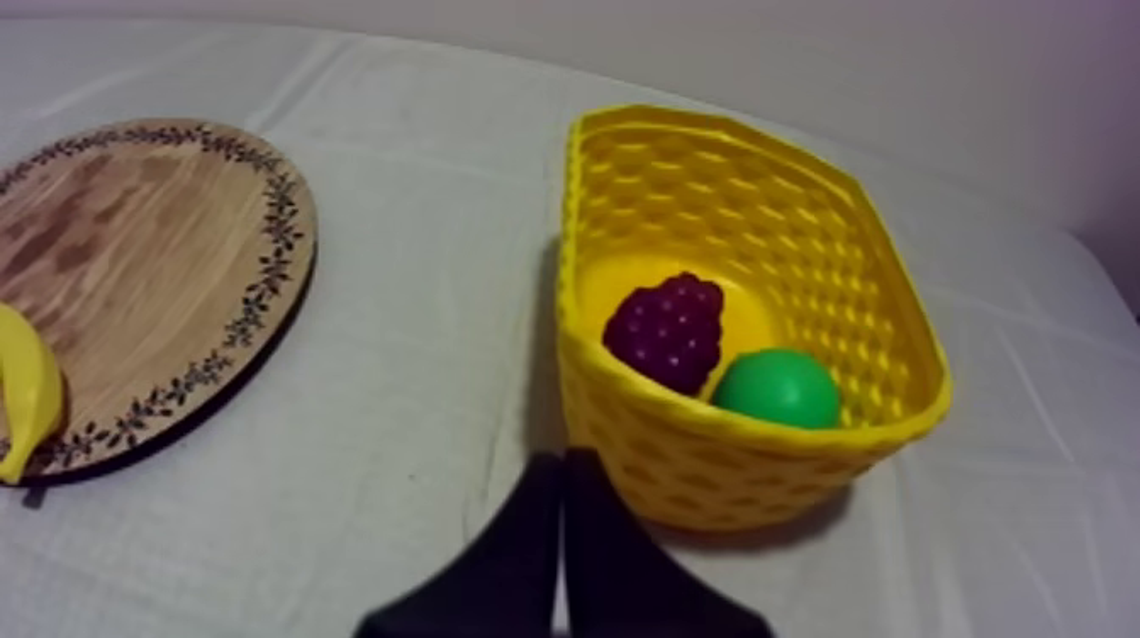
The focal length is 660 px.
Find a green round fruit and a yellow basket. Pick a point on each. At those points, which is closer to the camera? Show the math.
Green round fruit: pixel (776, 389), depth ≈ 28.2 cm
Yellow basket: pixel (847, 306), depth ≈ 34.8 cm
Compare the depths: 28.2 < 34.8
Closer to the camera: green round fruit
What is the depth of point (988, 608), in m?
0.29
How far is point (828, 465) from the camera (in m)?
0.23
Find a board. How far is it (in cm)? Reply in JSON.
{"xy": [143, 238], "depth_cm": 33.2}
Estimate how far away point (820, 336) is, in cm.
36.4
